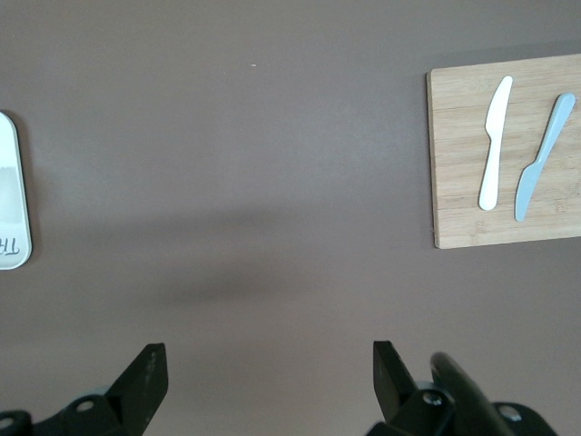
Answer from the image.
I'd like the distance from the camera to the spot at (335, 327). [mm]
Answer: about 504 mm
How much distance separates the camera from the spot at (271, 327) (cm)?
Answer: about 50.5 cm
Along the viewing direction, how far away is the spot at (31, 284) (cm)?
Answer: about 50.1 cm
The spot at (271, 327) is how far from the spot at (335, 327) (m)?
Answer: about 0.091 m
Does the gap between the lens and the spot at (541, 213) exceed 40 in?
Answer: no
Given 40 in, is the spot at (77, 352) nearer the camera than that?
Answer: yes
